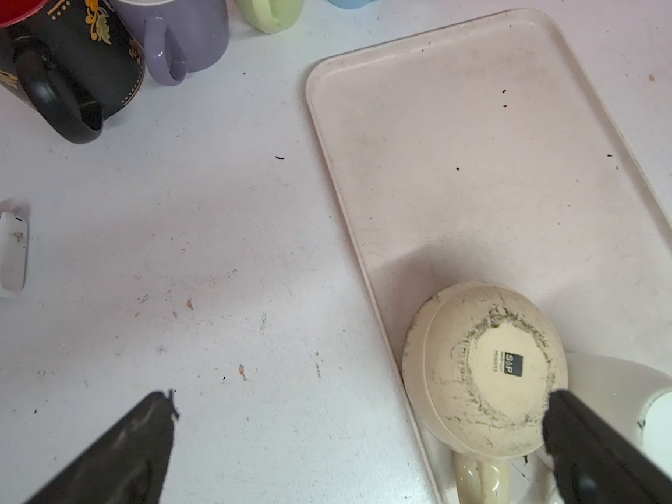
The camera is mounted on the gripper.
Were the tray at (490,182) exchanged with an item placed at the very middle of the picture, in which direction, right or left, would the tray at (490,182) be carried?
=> left
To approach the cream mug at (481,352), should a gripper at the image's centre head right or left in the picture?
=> right
